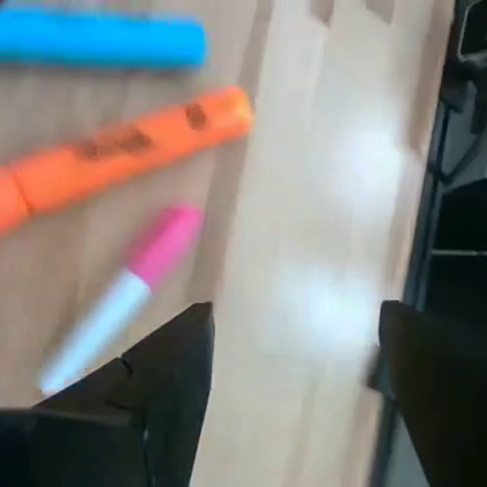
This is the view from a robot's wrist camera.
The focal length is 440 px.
Question: Based on this photo, what's the distance between the blue marker at (76, 42) and the orange marker at (84, 163)? No need to be exact.
Answer: Around 4 centimetres, point to point.

Question: longest dimension the pink-and-white marker at (117, 300)
No need to be exact.
Answer: Around 9 centimetres long.

